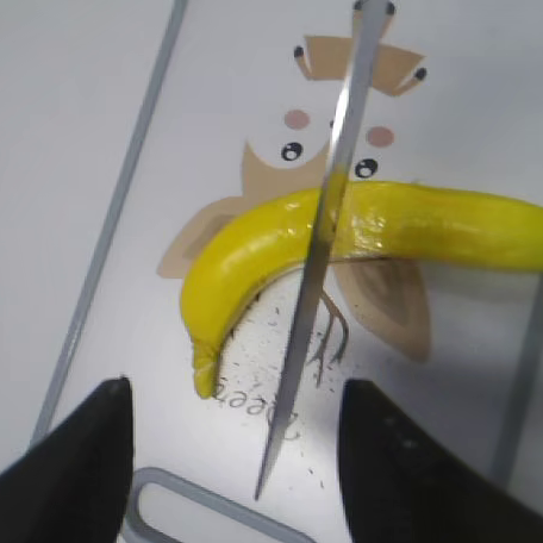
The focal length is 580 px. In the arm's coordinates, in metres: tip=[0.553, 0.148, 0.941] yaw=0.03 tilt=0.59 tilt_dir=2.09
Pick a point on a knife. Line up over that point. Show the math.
Knife: at (351, 104)
Spot straight below the gripper: (334, 390)
Error right in the picture ≈ 0.012 m
Error up in the picture ≈ 0.139 m
Picture right, in the arm's axes = (cos(yaw), sin(yaw)) = (cos(0.03), sin(0.03)) = (1.000, 0.030)
Picture up, in the arm's axes = (-sin(yaw), cos(yaw)) = (-0.030, 1.000)
Move = error right * picture right + error up * picture up = 0.012 * (1.000, 0.030) + 0.139 * (-0.030, 1.000) = (0.008, 0.139) m
Goal = tip + move = (0.553, 0.148) + (0.008, 0.139) = (0.561, 0.287) m
Length of the move = sqrt(0.008^2 + 0.139^2) = 0.139 m
Lined up to begin with (within 0.02 m)? 0.139 >= 0.02, so no
